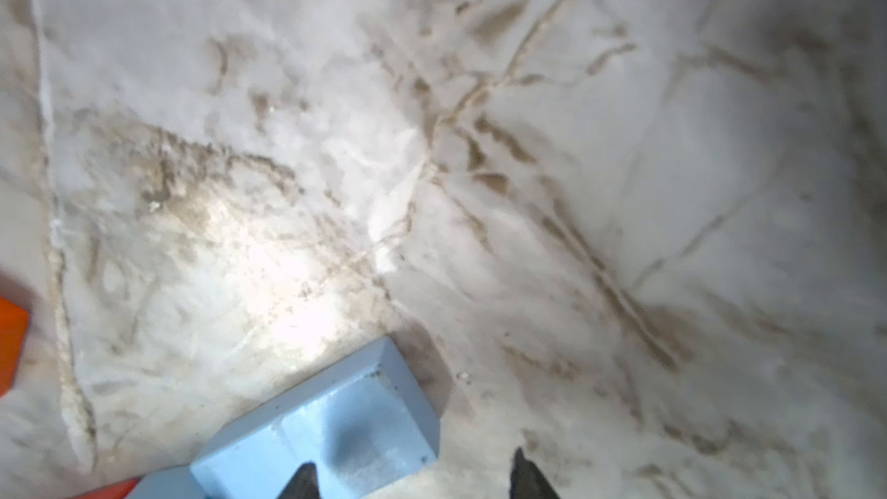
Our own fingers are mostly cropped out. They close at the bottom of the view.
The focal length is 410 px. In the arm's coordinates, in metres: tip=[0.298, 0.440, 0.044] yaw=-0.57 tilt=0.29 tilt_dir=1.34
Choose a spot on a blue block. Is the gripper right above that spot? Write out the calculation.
Blue block: at (355, 422)
Going straight down, the gripper lands at: (423, 467)
Error right in the picture: about -0.016 m
Error up in the picture: about 0.010 m
Picture right, in the arm's axes = (cos(yaw), sin(yaw)) = (cos(-0.57), sin(-0.57)) = (0.842, -0.540)
Picture up, in the arm's axes = (-sin(yaw), cos(yaw)) = (0.540, 0.842)
Move = error right * picture right + error up * picture up = -0.016 * (0.842, -0.540) + 0.010 * (0.540, 0.842) = (-0.008, 0.017) m
Target = tip + move = (0.298, 0.440) + (-0.008, 0.017) = (0.290, 0.457) m
Length of the move = sqrt((-0.008)^2 + 0.017^2) = 0.019 m
Lined up (within 0.02 m)? 0.019 < 0.02, so yes
